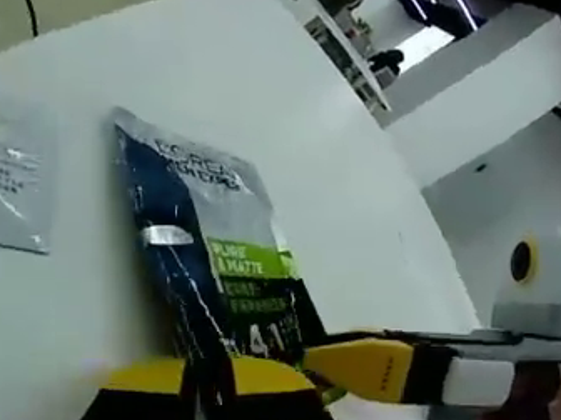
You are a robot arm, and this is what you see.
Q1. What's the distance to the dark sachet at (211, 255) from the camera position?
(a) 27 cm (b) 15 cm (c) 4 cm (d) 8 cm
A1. b

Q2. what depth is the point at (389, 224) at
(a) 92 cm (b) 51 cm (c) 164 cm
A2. b

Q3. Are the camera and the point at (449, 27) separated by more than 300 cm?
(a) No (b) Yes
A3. b

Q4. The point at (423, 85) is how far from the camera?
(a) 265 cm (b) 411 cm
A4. a

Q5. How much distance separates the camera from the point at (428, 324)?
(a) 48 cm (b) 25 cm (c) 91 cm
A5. a

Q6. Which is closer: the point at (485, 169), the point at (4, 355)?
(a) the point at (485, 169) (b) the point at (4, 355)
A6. b

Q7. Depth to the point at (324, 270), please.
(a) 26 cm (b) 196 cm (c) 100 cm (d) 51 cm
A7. a

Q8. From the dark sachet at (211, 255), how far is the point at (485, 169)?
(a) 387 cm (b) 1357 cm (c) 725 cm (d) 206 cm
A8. a

